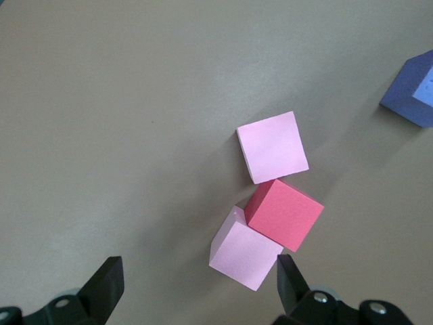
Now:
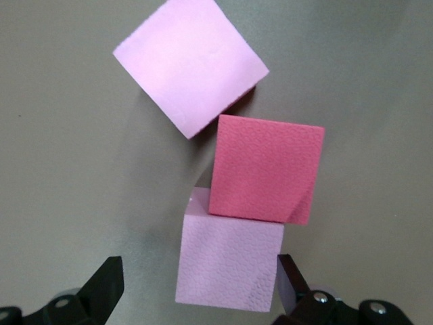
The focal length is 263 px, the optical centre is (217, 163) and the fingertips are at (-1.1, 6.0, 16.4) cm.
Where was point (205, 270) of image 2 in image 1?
[232, 254]
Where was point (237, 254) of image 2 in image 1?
[253, 253]
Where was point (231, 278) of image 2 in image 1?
[244, 264]
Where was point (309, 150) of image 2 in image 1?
[312, 214]
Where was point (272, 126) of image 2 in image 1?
[299, 195]
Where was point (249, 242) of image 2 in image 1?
[262, 249]
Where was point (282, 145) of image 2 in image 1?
[299, 206]
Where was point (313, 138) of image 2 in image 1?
[316, 209]
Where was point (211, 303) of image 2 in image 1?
[227, 274]
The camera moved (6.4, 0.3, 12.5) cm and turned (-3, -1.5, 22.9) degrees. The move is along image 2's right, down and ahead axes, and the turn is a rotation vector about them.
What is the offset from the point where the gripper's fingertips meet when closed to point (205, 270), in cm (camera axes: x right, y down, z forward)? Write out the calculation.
Same point in image 1: (232, 254)
Lens distortion: small
Corrected for the turn = (232, 254) rotated by (3, 1.5, -22.9) degrees = (270, 225)
Parallax in x = 270 - 205 = 65 px
Pixels from centre = 270 - 217 = 53 px
Depth = (focal length * move right - pixels from centre * move ahead) / parallax = (263 * 6.4 - 53 * 12.5) / 65 = (1683.2 - 662.5) / 65 = 1020.7 / 65 = 15.7 cm
Right of the camera = (x - centre x) * depth / focal length = (205 - 217) * 15.7 / 263 = -0.7 cm
Down from the camera = (y - centre y) * depth / focal length = (270 - 163) * 15.7 / 263 = 6.4 cm
From the fingertips = (right, down, depth) - fingertips = (-0.7, 6.4, 15.7) - (-1.1, 6.0, 16.4) = (0.4, 0.4, -0.7) cm
Would the fingertips close on that exact spot? yes
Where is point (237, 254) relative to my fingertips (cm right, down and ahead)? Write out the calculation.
Same point in image 1: (253, 253)
Lens distortion: small
Corrected for the turn = (253, 253) rotated by (3, 1.5, -22.9) degrees = (289, 217)
Parallax in x = 289 - 237 = 52 px
Pixels from centre = 289 - 217 = 72 px
Depth = (focal length * move right - pixels from centre * move ahead) / parallax = (263 * 6.4 - 72 * 12.5) / 52 = (1683.2 - 900) / 52 = 783.2 / 52 = 15.1 cm
Right of the camera = (x - centre x) * depth / focal length = (237 - 217) * 15.1 / 263 = 1.1 cm
Down from the camera = (y - centre y) * depth / focal length = (254 - 163) * 15.1 / 263 = 5.2 cm
From the fingertips = (right, down, depth) - fingertips = (1.1, 5.2, 15.1) - (-1.1, 6.0, 16.4) = (2.2, -0.8, -1.3) cm
Would the fingertips close on that exact spot? maybe
